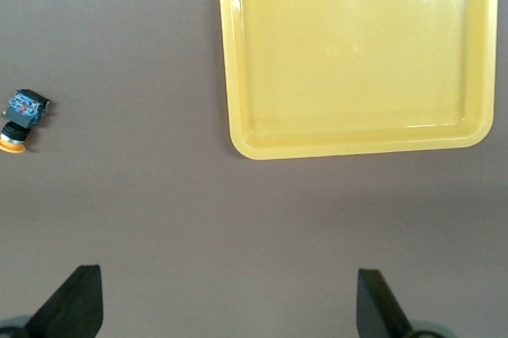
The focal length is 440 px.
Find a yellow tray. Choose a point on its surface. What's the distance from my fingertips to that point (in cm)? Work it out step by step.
Where the fingertips would meet: at (233, 278), depth: about 16.4 cm
Yellow tray: at (361, 38), depth: about 55.3 cm
Ahead = object depth - fingertip depth = 55.3 - 16.4 = 38.9 cm
Right of the fingertips: about 13.6 cm
Down from the fingertips: about -16.3 cm
Total distance = sqrt(ahead^2 + right^2 + down^2) = sqrt(38.9^2 + 13.6^2 + (-16.3)^2) = 44.3 cm
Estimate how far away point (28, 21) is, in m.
0.552
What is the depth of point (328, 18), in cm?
54.9
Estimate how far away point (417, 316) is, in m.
0.625
